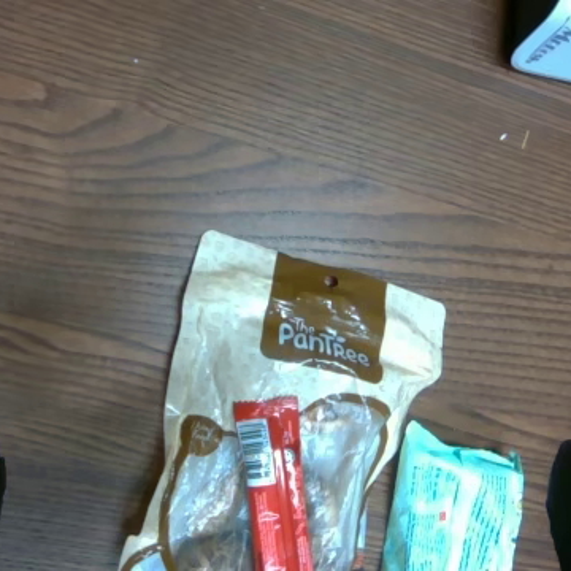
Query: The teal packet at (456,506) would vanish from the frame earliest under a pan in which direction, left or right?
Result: left
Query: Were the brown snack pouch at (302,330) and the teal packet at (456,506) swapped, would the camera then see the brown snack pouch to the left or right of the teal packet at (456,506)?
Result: right
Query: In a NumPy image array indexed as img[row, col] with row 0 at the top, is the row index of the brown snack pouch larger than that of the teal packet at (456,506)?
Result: no
